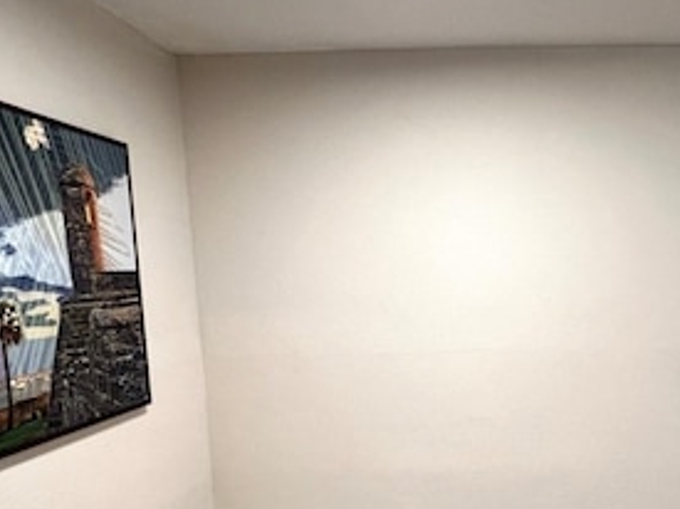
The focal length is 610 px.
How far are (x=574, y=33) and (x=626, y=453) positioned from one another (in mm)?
1765

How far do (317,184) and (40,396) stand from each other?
4.40ft

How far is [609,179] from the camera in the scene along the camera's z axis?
251 cm

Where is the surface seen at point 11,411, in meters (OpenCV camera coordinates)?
(-0.83, 0.45, 1.89)

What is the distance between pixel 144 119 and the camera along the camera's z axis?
276 cm

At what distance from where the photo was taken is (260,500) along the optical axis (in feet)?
9.43

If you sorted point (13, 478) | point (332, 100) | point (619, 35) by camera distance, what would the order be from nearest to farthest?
point (13, 478) → point (619, 35) → point (332, 100)

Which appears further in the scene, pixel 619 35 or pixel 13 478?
pixel 619 35

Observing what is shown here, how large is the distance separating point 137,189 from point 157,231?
18cm

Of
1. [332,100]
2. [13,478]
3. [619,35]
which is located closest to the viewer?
[13,478]

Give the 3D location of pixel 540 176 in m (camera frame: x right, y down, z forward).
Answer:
(0.86, -0.33, 2.59)

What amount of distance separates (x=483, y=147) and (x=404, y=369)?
1.02m

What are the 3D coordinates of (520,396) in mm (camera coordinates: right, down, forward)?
(802, 627, 2578)

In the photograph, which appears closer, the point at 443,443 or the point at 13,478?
the point at 13,478

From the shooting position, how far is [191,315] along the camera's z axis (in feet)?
9.60

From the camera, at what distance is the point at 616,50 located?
2.53 metres

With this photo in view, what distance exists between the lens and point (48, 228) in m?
2.13

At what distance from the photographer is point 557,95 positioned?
259cm

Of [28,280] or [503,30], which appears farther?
[503,30]

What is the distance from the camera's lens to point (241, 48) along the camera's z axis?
9.52 ft

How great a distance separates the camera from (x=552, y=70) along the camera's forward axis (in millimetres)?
2600

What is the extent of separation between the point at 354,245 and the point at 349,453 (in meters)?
0.93

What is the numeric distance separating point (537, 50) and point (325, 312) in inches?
56.3
